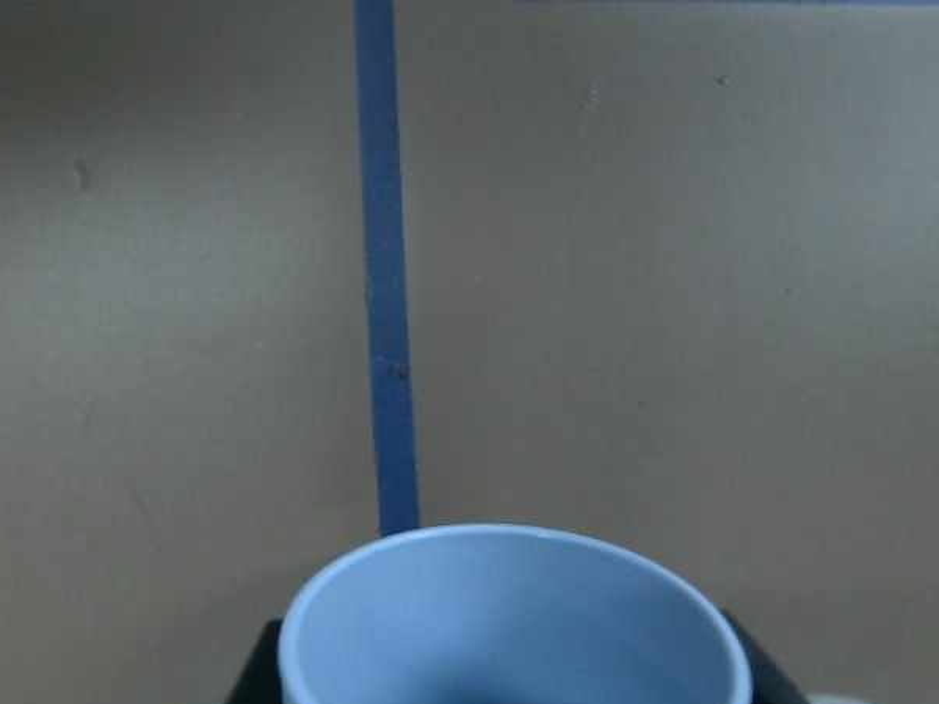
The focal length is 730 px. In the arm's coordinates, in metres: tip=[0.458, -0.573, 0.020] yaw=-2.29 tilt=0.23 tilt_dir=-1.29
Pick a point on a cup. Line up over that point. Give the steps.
Cup: at (449, 638)
Where the gripper would land: (494, 640)
Gap right in the image ~ -0.012 m
Gap up in the image ~ 0.003 m
Image right, in the arm's axes = (cos(yaw), sin(yaw)) = (cos(-2.29), sin(-2.29)) = (-0.659, -0.752)
Image up, in the arm's axes = (-sin(yaw), cos(yaw)) = (0.752, -0.659)
Move = gap right * image right + gap up * image up = -0.012 * (-0.659, -0.752) + 0.003 * (0.752, -0.659) = (0.010, 0.007) m
Target = tip + move = (0.458, -0.573) + (0.010, 0.007) = (0.468, -0.566) m
Length of the move = sqrt(0.010**2 + 0.007**2) = 0.012 m
Already lined up (within 0.02 m)? 0.012 < 0.02, so yes
